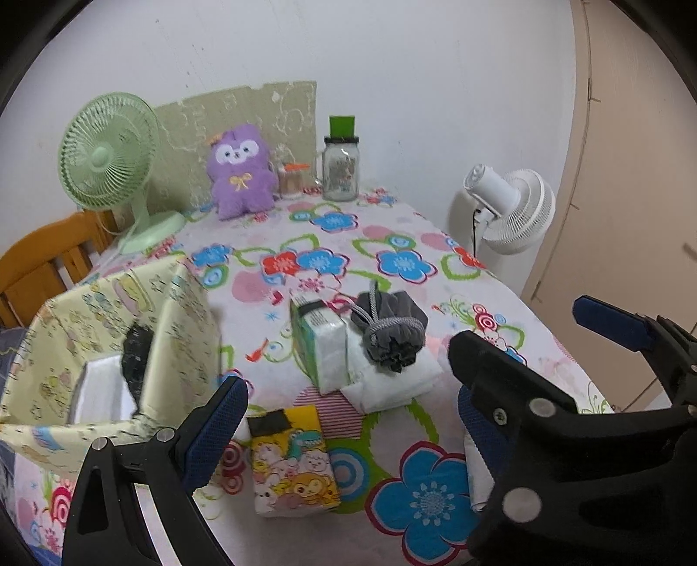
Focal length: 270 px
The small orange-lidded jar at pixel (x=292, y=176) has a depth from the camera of 53 cm.
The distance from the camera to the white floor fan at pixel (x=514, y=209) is 62 cm.
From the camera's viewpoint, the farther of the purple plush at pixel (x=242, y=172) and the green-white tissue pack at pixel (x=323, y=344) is the purple plush.
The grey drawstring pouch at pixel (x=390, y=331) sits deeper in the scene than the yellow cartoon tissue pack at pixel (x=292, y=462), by 4 cm.
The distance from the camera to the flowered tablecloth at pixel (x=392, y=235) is 43 cm.
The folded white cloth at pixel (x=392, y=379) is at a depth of 19 cm.
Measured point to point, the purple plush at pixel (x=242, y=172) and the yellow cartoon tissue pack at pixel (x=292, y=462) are 51 cm apart.
